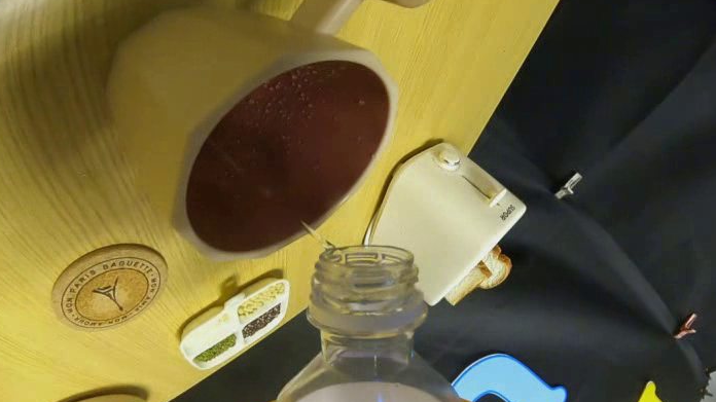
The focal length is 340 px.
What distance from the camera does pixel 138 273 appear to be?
18.2cm

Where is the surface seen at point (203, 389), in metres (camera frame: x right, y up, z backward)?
(-0.301, -0.386, -0.488)

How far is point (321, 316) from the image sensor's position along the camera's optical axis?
8.9cm

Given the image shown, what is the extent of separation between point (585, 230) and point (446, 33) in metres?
0.978

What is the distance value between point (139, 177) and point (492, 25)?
0.359 metres

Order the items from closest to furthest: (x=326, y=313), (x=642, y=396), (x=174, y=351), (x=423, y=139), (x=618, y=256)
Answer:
(x=326, y=313) < (x=174, y=351) < (x=423, y=139) < (x=642, y=396) < (x=618, y=256)

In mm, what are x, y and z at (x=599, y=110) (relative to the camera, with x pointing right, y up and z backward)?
(728, 364, -817)

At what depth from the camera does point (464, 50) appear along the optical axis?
0.307 m

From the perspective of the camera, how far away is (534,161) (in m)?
1.035

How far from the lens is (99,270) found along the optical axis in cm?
15.1

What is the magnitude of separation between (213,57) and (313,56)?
26mm

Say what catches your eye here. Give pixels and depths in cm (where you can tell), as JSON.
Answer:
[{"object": "round cork coaster", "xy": [109, 286], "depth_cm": 16.3}, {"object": "white cup", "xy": [262, 130]}, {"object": "white toaster", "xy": [450, 217], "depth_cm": 37.9}]

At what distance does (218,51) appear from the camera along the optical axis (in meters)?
0.073

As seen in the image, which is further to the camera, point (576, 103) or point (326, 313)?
point (576, 103)

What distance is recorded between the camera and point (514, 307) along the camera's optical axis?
70.7 centimetres

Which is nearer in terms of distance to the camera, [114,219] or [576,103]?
[114,219]

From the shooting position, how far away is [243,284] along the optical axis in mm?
332

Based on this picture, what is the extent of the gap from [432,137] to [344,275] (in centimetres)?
39.1
